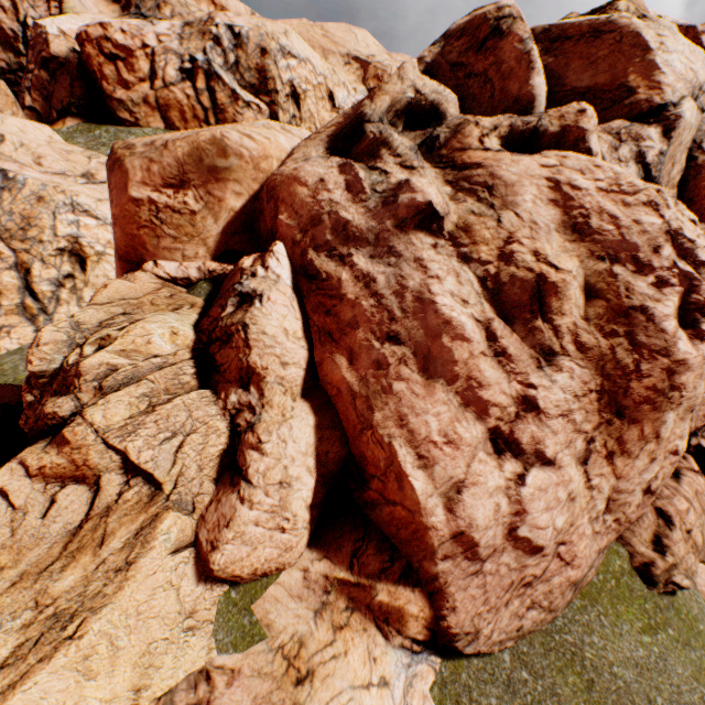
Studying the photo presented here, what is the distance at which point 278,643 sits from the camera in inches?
194

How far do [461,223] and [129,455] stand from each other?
6.43 meters

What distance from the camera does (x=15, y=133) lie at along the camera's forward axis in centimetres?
3144

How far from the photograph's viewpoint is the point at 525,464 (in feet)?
16.3

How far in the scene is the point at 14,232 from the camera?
1714cm

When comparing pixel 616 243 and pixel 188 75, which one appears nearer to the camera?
pixel 616 243

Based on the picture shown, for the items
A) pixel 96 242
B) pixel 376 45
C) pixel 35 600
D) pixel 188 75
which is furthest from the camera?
pixel 376 45

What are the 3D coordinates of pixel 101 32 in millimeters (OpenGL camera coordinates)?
(-32037, 40908, -45062)

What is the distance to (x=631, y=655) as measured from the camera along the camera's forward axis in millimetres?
5191

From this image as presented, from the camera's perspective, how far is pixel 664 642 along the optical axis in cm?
536

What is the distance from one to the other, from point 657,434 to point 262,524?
592cm

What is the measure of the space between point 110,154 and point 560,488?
10.6 metres

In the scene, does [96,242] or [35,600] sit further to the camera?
[96,242]

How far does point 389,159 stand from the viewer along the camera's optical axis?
6.60 m

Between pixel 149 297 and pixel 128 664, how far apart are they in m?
5.60

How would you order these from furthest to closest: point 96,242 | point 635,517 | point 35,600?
point 96,242 > point 635,517 > point 35,600

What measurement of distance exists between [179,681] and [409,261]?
263 inches

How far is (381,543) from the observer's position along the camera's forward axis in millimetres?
5359

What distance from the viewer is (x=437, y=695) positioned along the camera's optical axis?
4.87 m

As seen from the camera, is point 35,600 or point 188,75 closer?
point 35,600

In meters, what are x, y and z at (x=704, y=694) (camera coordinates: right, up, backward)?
(5.08, -4.94, -5.09)

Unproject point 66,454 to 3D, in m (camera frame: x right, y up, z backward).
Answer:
(-4.24, -1.51, -5.23)

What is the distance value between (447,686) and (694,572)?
464 centimetres
